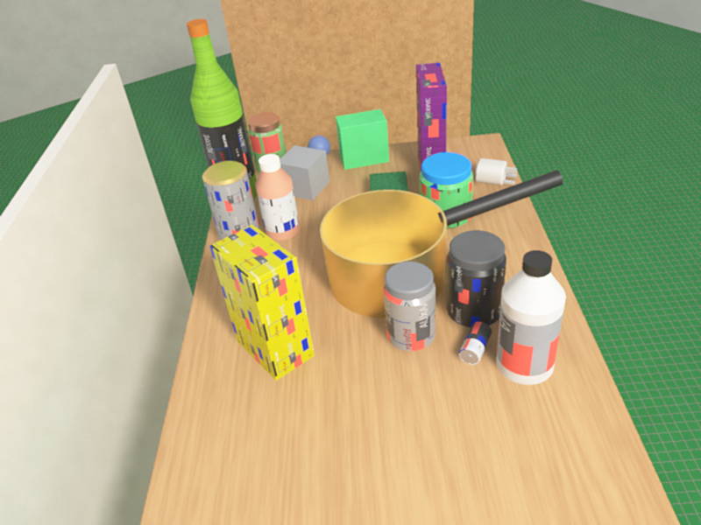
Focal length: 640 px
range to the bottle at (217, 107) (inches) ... 38.8
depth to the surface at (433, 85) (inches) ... 39.2
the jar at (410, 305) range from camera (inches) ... 29.4
